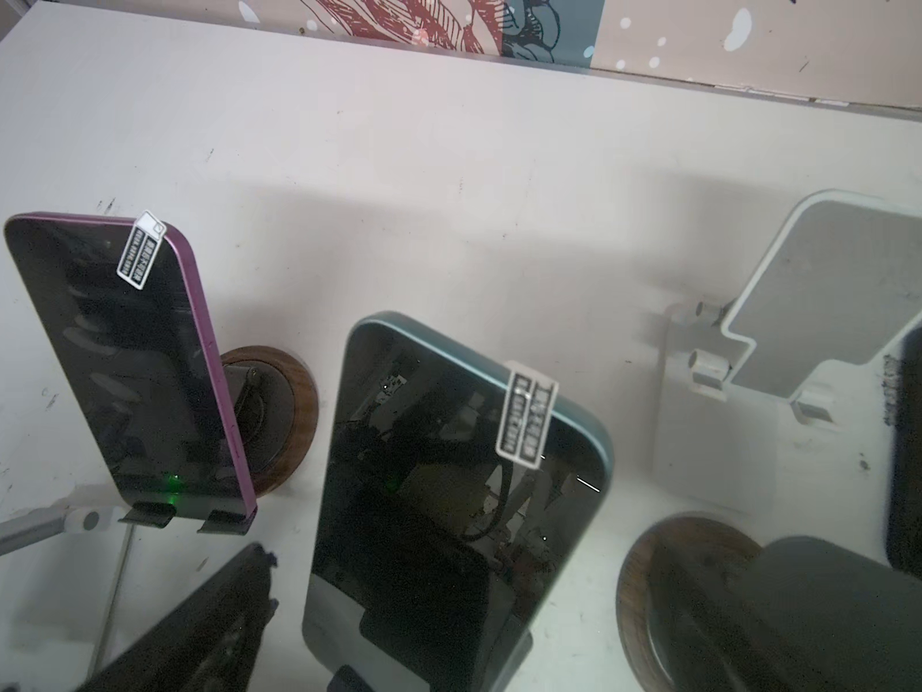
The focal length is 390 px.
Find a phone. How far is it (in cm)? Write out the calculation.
Pixel: (133, 339)
Endpoints: (85, 215), (213, 511)
Size in pixels = √((213 − 85)² + (511 − 215)²) = 322 px
True size ≈ 13.8 cm
Depth = focal length × true size ÷ size in pixels = 390 × 13.8 ÷ 322 = 16.7 cm
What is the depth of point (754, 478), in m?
0.221
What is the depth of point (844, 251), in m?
0.153
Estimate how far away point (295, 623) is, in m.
0.215
